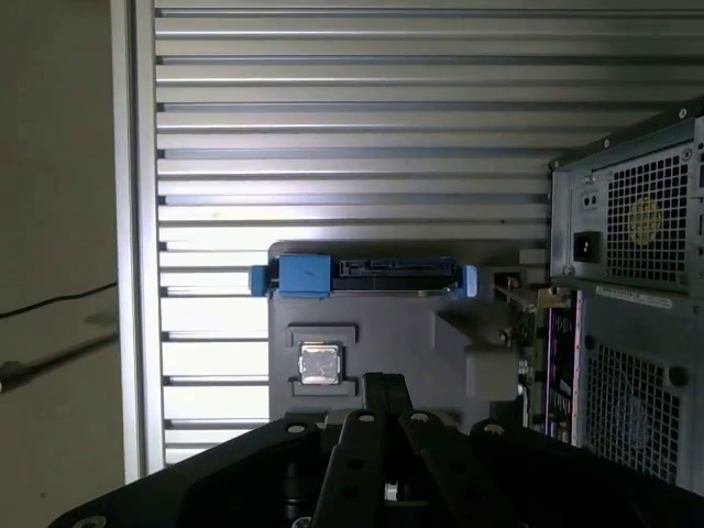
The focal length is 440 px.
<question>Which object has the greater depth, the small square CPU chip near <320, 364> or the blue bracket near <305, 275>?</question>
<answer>the small square CPU chip</answer>
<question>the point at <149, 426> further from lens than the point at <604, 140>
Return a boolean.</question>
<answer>true</answer>
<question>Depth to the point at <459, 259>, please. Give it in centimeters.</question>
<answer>37.5 cm</answer>
